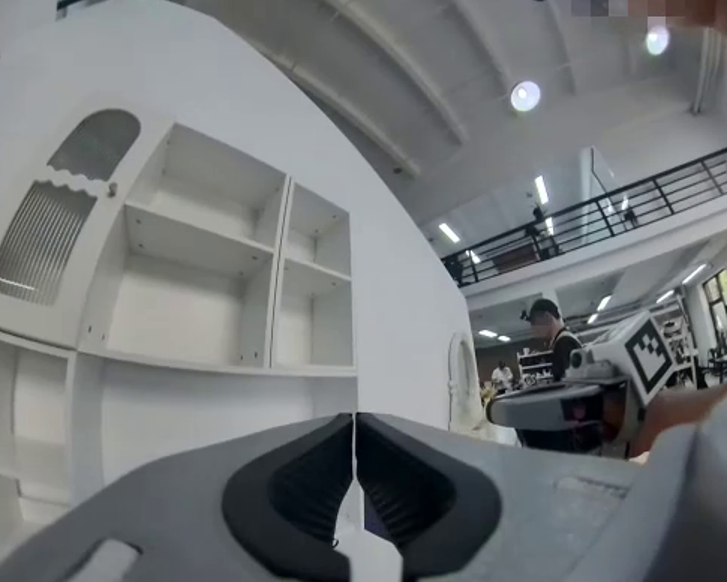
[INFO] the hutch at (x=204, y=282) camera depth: 65.1 cm.
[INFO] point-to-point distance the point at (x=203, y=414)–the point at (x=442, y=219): 612.7 cm.
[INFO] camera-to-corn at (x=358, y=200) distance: Not found.
